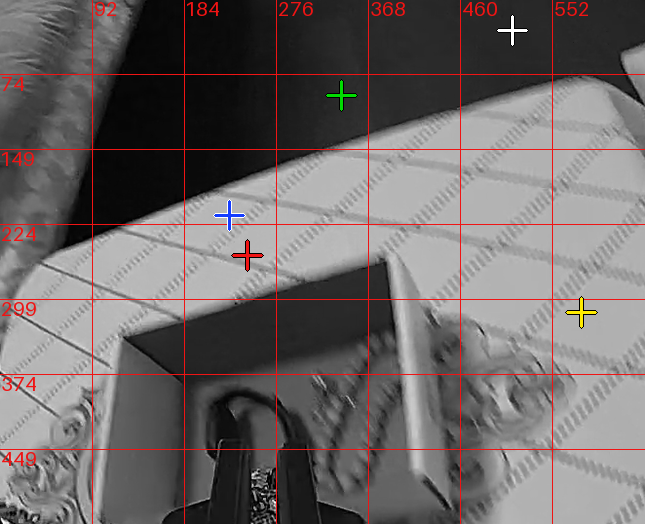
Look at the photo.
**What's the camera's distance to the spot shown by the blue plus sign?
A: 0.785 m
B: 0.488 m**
B

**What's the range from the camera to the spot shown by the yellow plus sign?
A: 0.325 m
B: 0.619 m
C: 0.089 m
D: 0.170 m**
A

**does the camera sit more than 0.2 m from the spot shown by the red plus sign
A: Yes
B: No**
A

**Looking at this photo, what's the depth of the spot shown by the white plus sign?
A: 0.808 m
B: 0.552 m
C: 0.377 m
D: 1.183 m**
D

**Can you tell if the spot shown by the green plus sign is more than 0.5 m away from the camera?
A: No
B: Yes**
B

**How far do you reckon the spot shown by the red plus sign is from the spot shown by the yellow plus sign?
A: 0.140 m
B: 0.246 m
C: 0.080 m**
B

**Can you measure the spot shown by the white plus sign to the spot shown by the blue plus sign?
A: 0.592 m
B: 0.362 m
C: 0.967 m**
C

